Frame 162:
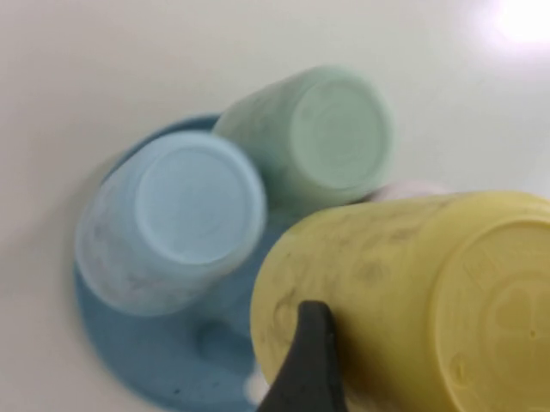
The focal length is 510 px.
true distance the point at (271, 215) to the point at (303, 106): 2.3 inches
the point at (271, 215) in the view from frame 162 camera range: 9.5 inches
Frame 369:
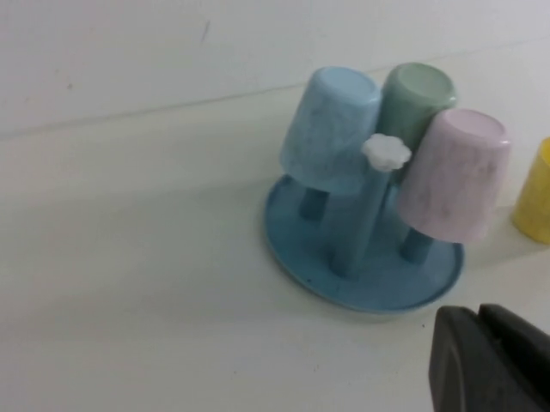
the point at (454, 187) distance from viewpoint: 15.2 inches
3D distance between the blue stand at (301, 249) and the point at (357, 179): 3.3 inches
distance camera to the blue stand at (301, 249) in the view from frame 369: 18.4 inches
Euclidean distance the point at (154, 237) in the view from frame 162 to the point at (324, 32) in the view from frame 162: 10.1 inches
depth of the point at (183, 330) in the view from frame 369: 15.8 inches
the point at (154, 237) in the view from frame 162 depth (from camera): 7.2 inches
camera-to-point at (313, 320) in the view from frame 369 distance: 16.5 inches
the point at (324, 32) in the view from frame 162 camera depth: 15.0 inches
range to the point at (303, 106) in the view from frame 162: 8.1 inches
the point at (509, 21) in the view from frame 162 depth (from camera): 17.1 inches
